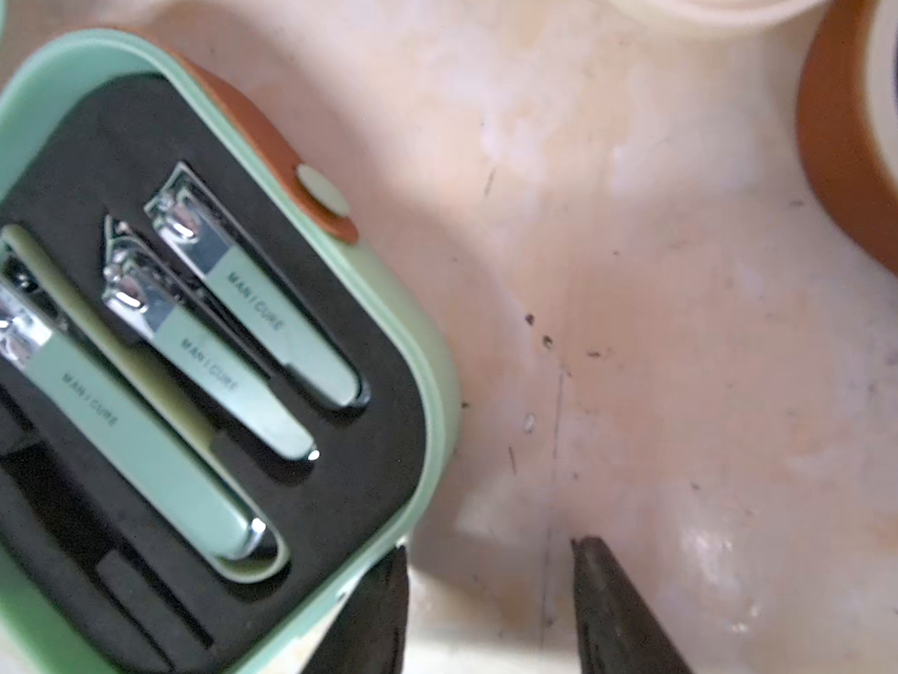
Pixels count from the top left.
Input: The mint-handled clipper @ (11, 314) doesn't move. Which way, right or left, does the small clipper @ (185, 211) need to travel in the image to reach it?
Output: Left
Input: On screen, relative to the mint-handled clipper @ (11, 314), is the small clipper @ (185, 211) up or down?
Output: Up
